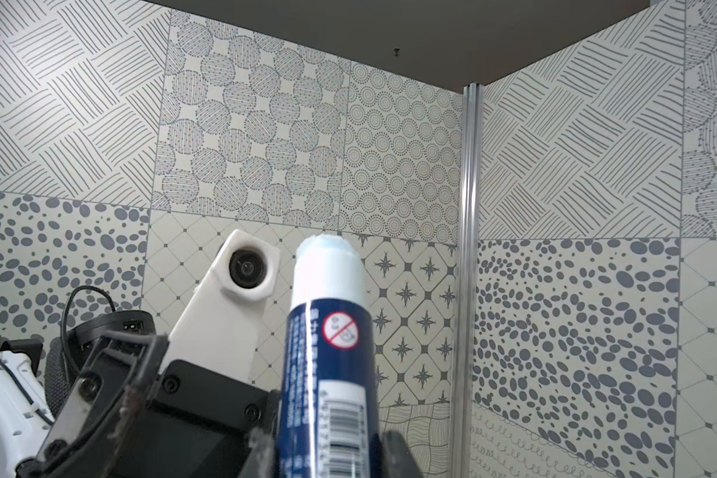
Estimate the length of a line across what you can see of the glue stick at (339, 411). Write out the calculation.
True size ~ 2.1 cm
Edge pixels: (281, 412), (376, 411)
Apparent size = sqrt((376 - 281)**2 + (412 - 411)**2) = 95 px
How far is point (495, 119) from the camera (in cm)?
86.9
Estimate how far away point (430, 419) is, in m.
0.875
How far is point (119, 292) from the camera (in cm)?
65.4
